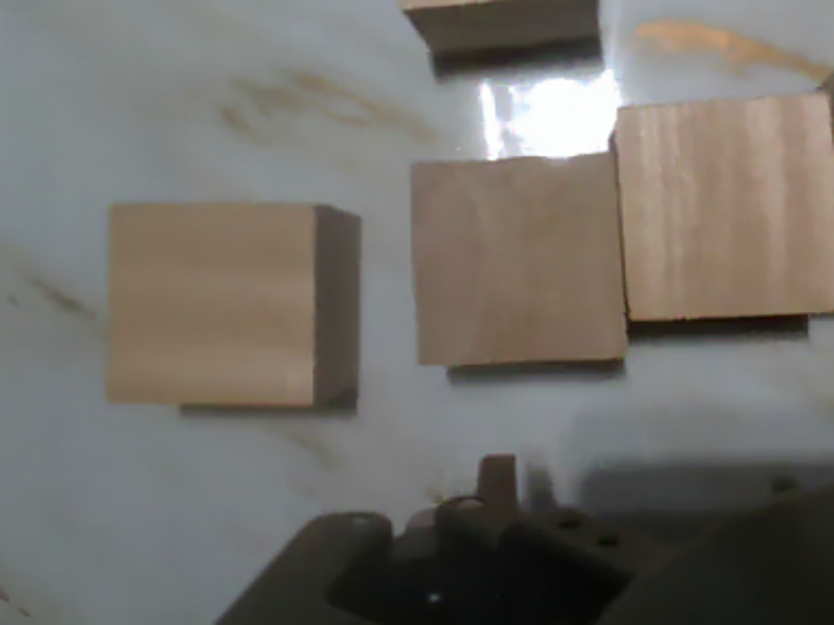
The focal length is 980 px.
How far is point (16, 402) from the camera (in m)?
0.354
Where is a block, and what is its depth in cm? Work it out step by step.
Position in the image: (728, 181)
Edge pixels: (721, 102), (736, 315)
Size in pixels = √((736 - 721)² + (315 - 102)²) = 214 px
Real size ≈ 5.9 cm
Distance = focal length × real size / size in pixels = 980 × 5.9 / 214 = 27.0 cm
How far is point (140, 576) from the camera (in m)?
0.352
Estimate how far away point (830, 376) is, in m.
0.329
